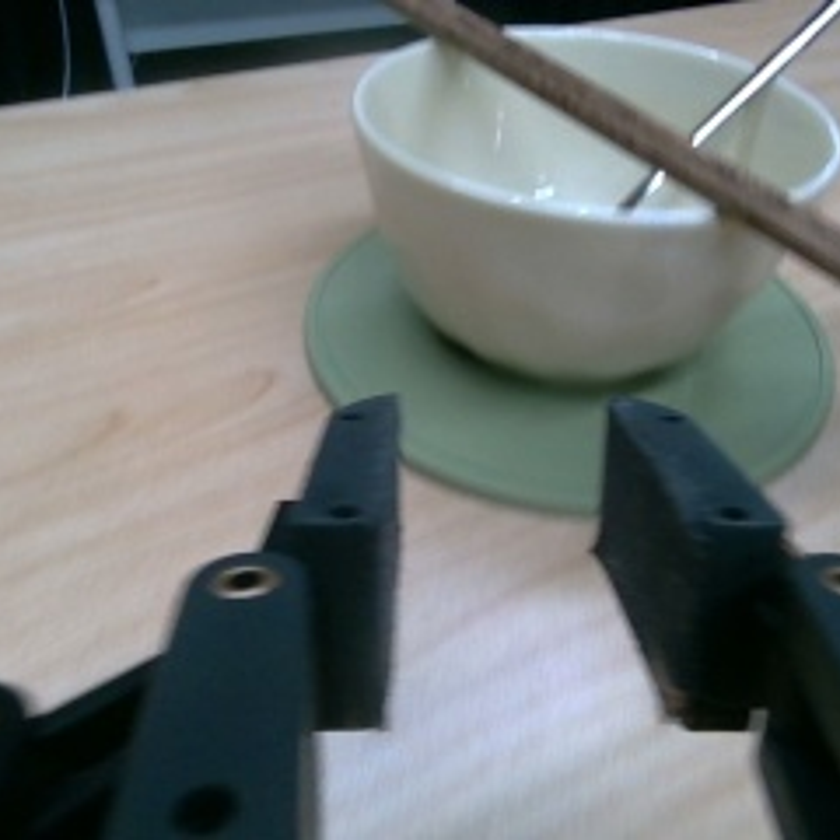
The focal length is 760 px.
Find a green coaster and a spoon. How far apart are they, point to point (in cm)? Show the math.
Green coaster: at (502, 432), depth ≈ 20.0 cm
Spoon: at (764, 78), depth ≈ 21.1 cm
Difference across the image ≈ 12.4 cm
Depth difference = 21.1 − 20.0 = 1.1 cm
Total distance = √(difference across the image² + depth difference²) = √(12.4² + 1.1²) = 12.4 cm
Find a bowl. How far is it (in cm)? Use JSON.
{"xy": [582, 288], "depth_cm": 16.3}
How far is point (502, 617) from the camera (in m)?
0.164
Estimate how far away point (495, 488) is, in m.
0.186
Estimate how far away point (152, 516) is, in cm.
18.1
